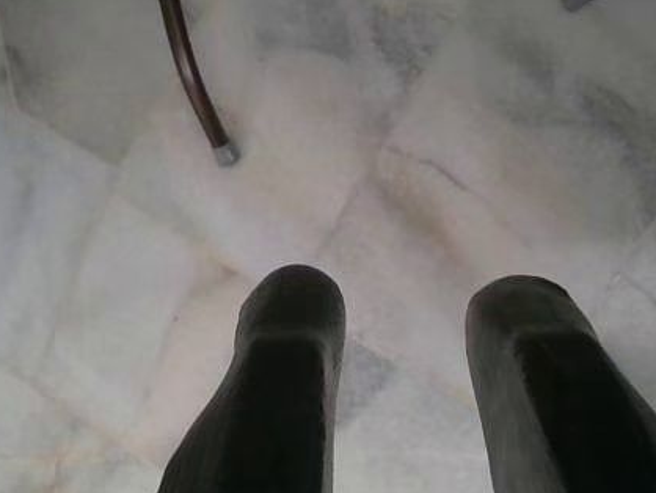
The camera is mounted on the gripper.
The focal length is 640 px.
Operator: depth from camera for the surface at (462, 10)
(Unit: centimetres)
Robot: 63.7cm
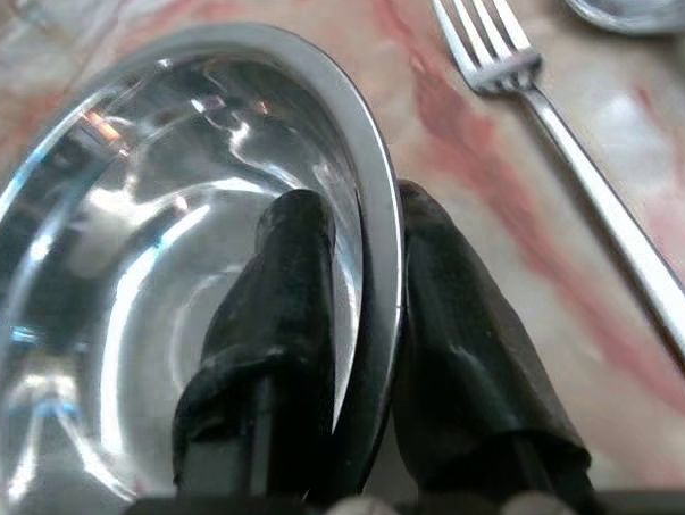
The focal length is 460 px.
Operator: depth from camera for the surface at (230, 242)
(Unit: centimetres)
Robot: 14.0cm
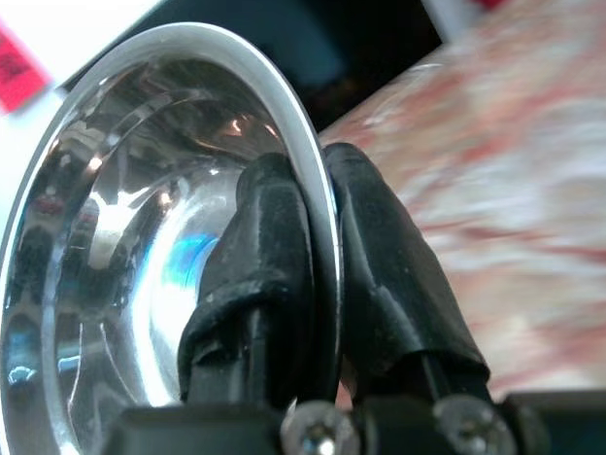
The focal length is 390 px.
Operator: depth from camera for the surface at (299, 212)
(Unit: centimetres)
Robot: 6.4cm
